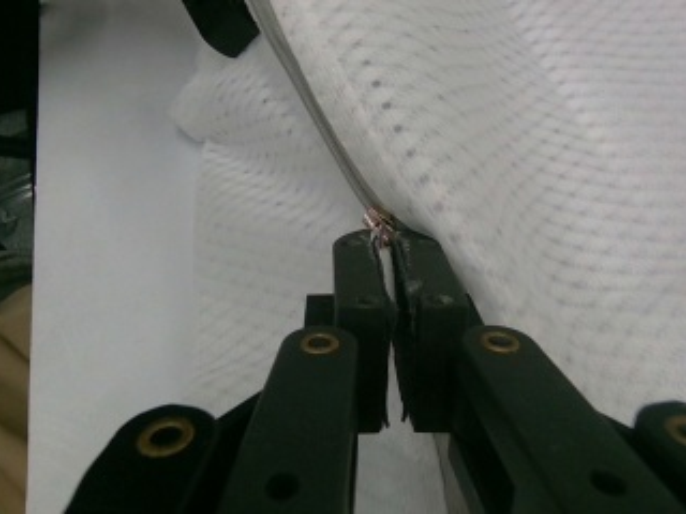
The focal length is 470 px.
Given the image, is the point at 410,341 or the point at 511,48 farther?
the point at 511,48

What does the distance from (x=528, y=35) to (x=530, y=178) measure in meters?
0.072

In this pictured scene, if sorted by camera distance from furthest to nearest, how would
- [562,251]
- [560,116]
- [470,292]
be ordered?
[560,116] > [562,251] > [470,292]

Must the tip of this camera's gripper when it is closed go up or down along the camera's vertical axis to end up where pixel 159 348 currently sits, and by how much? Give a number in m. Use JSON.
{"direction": "down", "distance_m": 0.024}

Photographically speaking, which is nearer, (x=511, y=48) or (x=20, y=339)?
(x=511, y=48)

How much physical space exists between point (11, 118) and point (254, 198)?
1298 millimetres

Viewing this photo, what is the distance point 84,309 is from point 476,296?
0.514 feet

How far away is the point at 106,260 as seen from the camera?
0.634ft

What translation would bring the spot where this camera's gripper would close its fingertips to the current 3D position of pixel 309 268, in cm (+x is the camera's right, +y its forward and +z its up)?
(-2.3, 4.5, 0.5)

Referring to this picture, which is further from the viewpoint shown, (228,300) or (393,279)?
(228,300)

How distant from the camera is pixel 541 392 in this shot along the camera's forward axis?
0.062 meters

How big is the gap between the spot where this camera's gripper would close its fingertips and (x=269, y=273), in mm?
63

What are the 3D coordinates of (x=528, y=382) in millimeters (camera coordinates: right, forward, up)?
(26, 64, -17)

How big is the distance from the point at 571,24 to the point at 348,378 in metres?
0.176

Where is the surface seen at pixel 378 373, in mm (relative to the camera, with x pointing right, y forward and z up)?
(6, 81, -20)

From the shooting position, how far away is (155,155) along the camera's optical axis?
214 mm

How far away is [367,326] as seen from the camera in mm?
80

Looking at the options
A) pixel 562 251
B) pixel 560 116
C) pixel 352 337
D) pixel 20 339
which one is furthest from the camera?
pixel 20 339

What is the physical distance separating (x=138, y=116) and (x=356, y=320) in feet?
0.652

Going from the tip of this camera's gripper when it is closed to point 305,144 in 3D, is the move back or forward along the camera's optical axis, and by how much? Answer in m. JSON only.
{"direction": "forward", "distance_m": 0.052}

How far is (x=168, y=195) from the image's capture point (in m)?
0.199

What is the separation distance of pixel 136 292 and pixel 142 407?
0.148 feet

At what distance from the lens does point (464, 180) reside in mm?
115

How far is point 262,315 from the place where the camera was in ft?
0.514

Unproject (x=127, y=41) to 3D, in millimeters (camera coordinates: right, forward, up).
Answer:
(-121, 263, 121)

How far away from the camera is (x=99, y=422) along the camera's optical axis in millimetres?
163

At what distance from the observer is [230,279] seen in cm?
16.7
